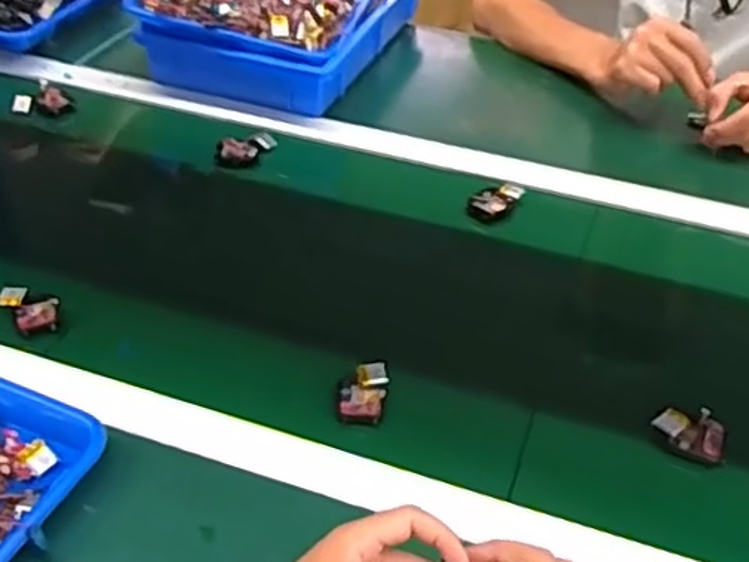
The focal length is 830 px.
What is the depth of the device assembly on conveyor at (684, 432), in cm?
63.2
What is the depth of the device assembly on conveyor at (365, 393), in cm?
64.5
